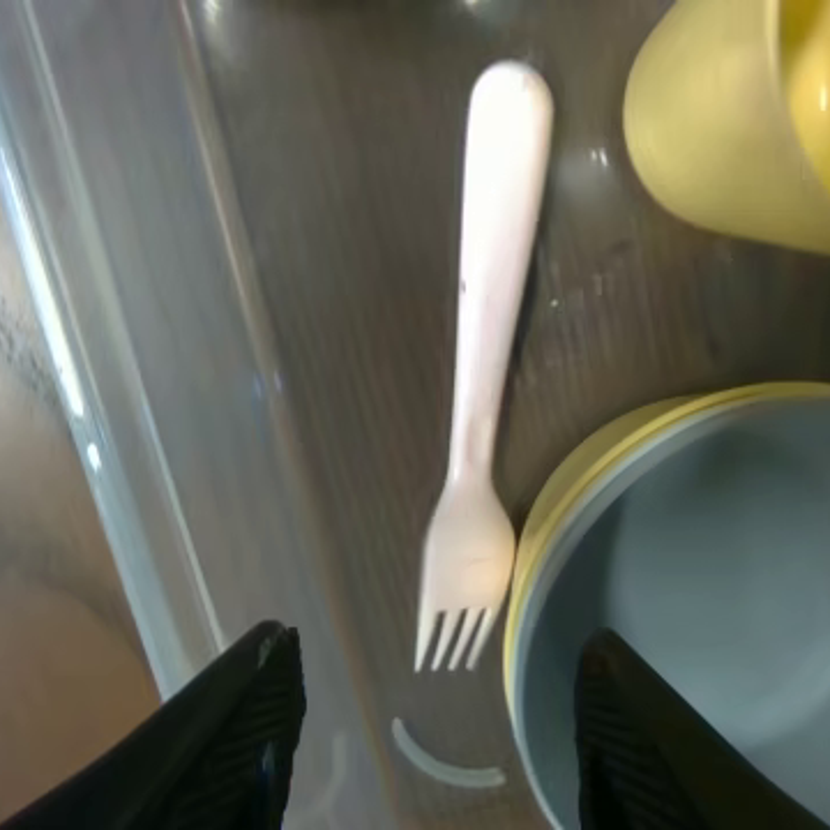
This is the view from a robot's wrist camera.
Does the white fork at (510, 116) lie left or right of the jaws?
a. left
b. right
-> b. right
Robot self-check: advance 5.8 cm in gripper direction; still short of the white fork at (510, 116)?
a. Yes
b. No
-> a. Yes
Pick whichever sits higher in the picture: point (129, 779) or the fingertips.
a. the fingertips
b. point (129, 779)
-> a. the fingertips
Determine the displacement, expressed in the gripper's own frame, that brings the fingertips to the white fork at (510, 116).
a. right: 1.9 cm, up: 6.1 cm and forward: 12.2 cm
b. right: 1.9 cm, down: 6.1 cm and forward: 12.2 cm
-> a. right: 1.9 cm, up: 6.1 cm and forward: 12.2 cm
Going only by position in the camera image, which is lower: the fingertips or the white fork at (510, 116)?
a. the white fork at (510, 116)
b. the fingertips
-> b. the fingertips
